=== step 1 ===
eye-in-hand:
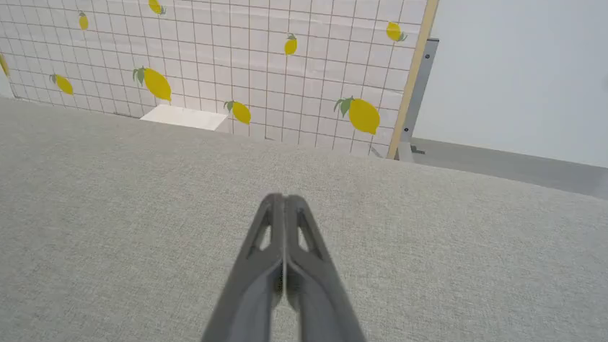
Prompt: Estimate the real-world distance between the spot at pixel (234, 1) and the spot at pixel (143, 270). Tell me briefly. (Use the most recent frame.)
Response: It's about 0.748 metres.

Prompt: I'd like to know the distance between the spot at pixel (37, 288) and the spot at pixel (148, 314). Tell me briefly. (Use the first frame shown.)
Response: Roughly 0.087 metres in a straight line.

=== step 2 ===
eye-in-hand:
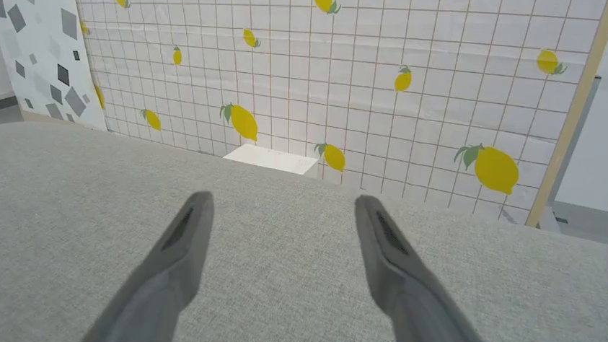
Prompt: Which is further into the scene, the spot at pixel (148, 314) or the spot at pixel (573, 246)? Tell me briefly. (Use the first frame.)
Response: My answer is the spot at pixel (573, 246).

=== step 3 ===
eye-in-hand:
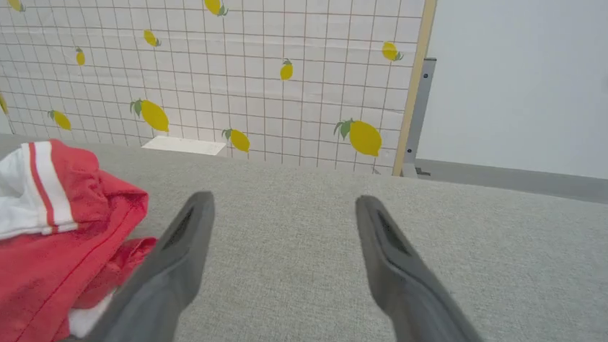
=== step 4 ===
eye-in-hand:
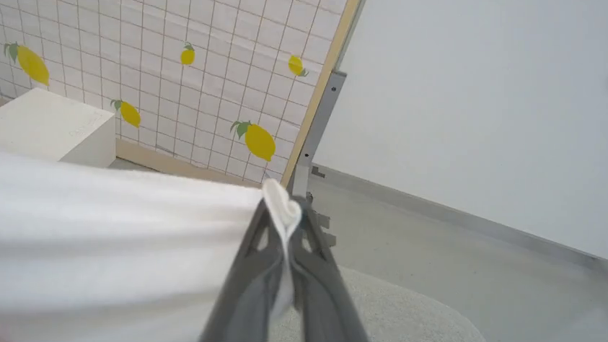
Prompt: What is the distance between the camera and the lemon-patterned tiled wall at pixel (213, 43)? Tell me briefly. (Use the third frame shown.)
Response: I'd say 0.856 metres.

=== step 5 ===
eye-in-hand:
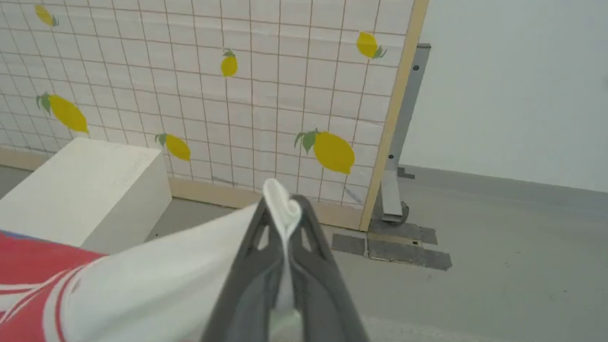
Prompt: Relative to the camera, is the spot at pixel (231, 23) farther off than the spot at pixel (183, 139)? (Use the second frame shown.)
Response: No.

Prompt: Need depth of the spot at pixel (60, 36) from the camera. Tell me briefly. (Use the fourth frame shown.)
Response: Approximately 0.756 metres.

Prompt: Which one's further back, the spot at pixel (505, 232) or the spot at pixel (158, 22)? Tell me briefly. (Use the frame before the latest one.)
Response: It would be the spot at pixel (505, 232).

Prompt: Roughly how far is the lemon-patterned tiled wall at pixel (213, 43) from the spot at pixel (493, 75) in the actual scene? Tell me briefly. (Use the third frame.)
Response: It comes to 0.723 metres.

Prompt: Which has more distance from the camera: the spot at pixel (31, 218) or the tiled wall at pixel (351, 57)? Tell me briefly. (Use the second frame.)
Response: The farther one is the tiled wall at pixel (351, 57).

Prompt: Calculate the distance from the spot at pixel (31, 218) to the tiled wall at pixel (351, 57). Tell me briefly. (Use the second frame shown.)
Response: About 0.653 metres apart.

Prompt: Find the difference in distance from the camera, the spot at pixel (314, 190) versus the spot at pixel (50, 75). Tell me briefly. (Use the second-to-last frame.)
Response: by 0.340 metres

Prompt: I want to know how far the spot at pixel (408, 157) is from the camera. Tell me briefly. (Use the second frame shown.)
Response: Looks like 0.796 metres.

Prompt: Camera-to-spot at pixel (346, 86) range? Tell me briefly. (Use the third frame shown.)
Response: Maybe 0.852 metres.

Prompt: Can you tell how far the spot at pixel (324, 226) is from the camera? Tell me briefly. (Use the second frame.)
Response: I'd say 0.260 metres.

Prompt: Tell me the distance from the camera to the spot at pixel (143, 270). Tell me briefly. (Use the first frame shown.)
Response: The spot at pixel (143, 270) sits about 0.259 metres away.

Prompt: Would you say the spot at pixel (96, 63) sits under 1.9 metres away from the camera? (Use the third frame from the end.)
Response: Yes.

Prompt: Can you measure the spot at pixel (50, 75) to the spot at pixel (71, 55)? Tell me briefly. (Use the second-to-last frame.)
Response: Looks like 0.094 metres.

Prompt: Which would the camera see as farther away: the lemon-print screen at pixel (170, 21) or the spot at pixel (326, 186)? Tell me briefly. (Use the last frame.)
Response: the spot at pixel (326, 186)

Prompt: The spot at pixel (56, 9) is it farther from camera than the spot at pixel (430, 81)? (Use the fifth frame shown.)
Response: No.

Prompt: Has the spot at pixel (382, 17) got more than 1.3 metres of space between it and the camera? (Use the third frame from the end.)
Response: No.

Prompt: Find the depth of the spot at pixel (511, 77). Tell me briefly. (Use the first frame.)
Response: It's about 0.998 metres away.

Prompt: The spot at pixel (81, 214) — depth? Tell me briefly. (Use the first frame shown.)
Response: The depth is 0.300 metres.

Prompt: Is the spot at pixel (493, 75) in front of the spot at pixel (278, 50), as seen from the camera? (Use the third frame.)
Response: No.

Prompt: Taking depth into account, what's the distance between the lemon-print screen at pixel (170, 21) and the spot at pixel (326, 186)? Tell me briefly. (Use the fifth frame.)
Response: Roughly 0.429 metres.

